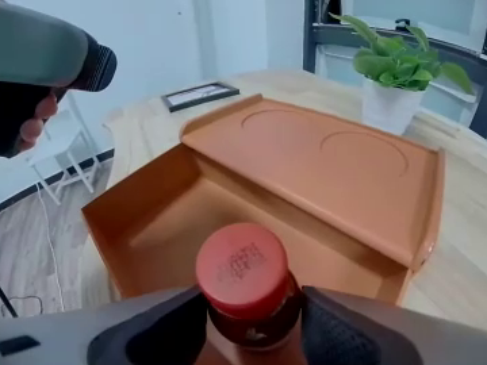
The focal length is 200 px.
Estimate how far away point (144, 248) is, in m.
0.188
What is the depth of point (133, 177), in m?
0.189
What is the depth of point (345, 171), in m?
0.156
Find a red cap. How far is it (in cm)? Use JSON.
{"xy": [242, 275], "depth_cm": 6.2}
